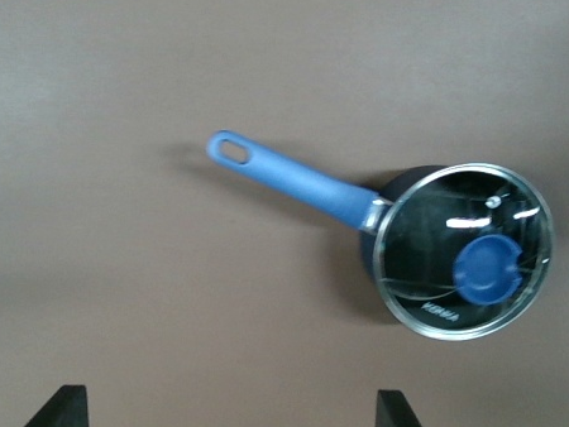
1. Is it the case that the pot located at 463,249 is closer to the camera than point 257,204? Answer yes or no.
yes
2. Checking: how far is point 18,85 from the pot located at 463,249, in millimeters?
450mm
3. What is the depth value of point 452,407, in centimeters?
58.6cm
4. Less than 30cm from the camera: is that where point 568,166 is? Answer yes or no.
no
